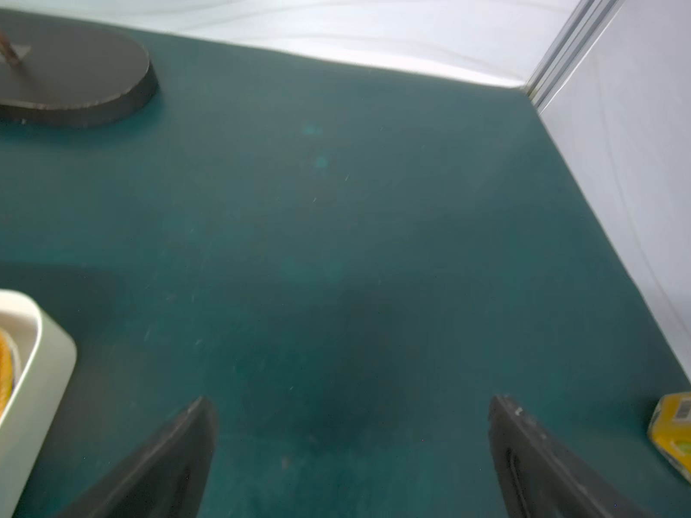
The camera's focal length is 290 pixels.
Say which is more distant from the camera: the surface at (x=174, y=265) or the surface at (x=276, y=178). Tell me briefly.
=> Farther: the surface at (x=276, y=178)
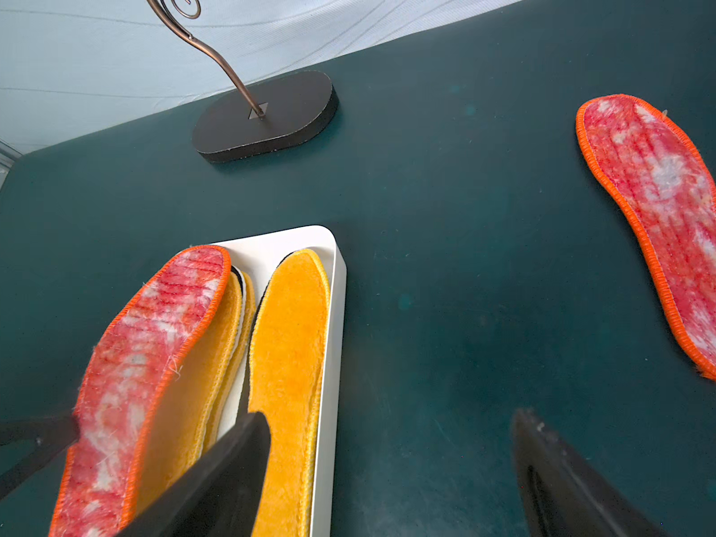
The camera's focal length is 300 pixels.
Say which is more distant from the camera: the surface at (x=54, y=295) or the surface at (x=327, y=354). Tell me briefly.
=> Farther: the surface at (x=54, y=295)
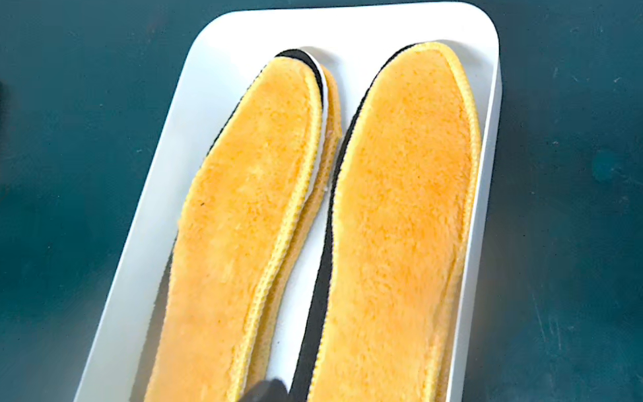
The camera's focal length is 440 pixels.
Say which is more distant from the camera: the surface at (x=445, y=270) or the surface at (x=241, y=278). Tell me briefly.
=> Farther: the surface at (x=241, y=278)
